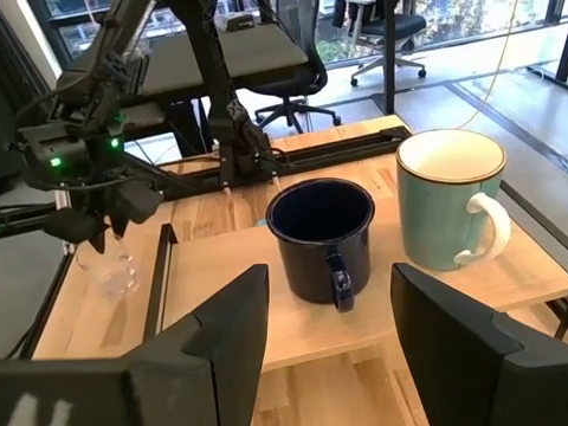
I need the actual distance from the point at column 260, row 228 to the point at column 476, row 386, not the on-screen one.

Around 44.1 cm.

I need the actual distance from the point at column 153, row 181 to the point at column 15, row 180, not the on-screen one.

Around 303.2 cm.

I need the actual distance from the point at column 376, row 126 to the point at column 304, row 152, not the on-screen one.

Around 21.4 cm.

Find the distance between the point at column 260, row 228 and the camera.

Roughly 50.0 cm.

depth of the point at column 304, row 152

Depth: 92.9 cm.

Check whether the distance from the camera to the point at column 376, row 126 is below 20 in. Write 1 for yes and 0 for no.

0

